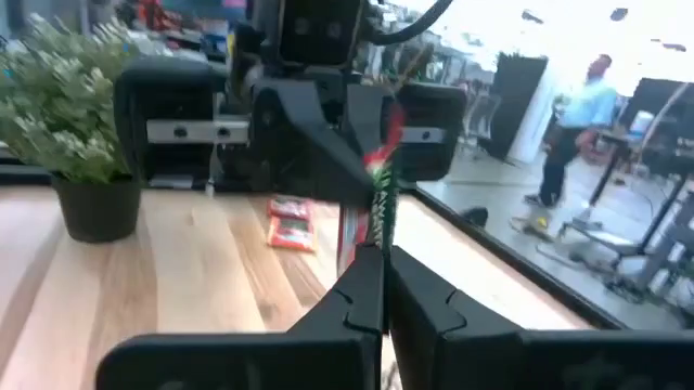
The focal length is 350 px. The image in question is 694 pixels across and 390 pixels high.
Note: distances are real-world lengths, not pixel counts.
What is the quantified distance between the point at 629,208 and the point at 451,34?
2638mm

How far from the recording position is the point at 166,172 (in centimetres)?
18.0

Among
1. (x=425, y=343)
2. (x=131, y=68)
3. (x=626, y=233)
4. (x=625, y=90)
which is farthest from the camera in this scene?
(x=625, y=90)

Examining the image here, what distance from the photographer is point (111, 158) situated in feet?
1.01

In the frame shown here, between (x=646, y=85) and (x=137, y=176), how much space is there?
3.98 meters

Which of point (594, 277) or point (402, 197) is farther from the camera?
point (594, 277)

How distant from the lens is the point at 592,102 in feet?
10.78

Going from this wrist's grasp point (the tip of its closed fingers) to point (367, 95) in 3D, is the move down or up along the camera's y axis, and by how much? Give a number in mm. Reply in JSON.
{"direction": "up", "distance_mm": 71}

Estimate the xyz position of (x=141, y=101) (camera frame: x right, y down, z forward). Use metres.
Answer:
(-0.094, -0.044, 0.159)

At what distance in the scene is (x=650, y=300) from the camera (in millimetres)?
2386

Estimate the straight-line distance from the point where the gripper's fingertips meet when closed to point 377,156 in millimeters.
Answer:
52

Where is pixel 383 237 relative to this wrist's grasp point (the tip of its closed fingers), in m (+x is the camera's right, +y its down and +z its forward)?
(0.001, -0.005, 0.006)

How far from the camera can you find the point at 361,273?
84 millimetres

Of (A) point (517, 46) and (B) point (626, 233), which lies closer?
(B) point (626, 233)

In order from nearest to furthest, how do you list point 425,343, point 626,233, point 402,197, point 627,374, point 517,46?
point 627,374 → point 425,343 → point 402,197 → point 626,233 → point 517,46

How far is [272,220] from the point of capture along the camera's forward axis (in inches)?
20.14

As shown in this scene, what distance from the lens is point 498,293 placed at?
47.0cm

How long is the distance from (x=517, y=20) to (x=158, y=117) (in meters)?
4.60

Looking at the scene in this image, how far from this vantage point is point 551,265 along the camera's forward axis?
2572mm

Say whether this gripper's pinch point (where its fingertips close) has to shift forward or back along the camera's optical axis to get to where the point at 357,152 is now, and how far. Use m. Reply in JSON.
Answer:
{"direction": "forward", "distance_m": 0.044}

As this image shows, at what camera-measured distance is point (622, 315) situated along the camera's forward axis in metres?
2.14

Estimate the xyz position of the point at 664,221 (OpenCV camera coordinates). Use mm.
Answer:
(2470, 189, 2728)

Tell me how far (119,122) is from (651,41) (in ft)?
13.94

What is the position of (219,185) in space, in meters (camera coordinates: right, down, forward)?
(-0.205, -0.018, 0.562)

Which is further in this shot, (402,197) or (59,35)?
(402,197)

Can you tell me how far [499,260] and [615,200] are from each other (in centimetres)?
337.8

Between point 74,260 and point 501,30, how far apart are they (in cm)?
458.4
